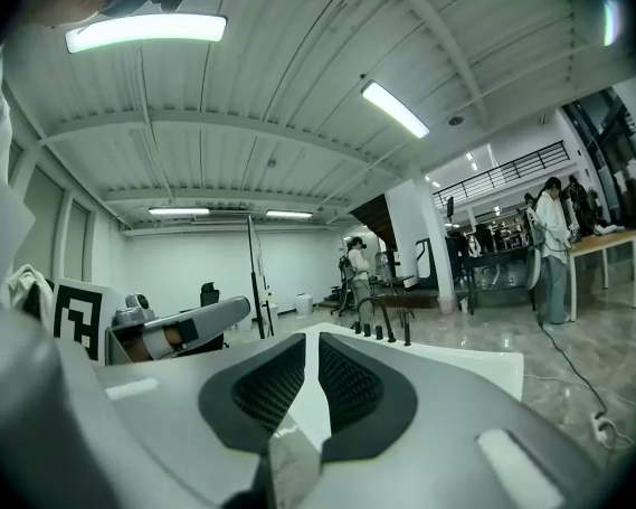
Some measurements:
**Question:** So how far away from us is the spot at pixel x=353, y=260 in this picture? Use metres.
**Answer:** 2.59

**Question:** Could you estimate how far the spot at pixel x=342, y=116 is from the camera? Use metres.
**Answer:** 1.76

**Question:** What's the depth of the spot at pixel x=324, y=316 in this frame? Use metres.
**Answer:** 3.93

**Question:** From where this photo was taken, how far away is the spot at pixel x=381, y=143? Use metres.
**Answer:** 2.33

